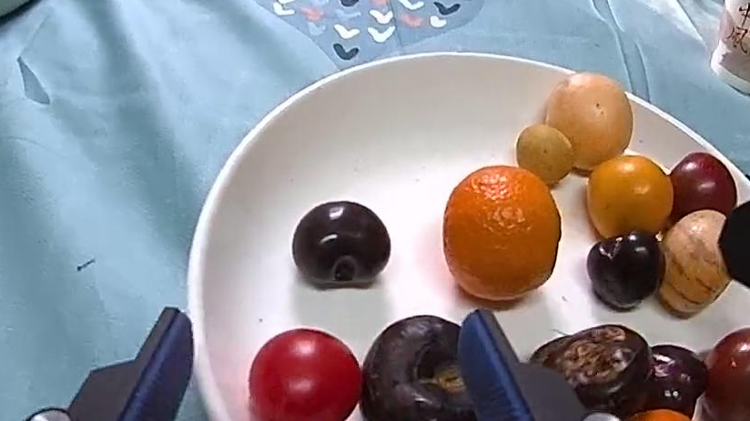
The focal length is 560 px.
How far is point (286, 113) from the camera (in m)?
0.217
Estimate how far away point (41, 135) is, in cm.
24.8
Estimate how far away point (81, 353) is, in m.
0.174
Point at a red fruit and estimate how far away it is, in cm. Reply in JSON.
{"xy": [306, 377], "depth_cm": 12.8}
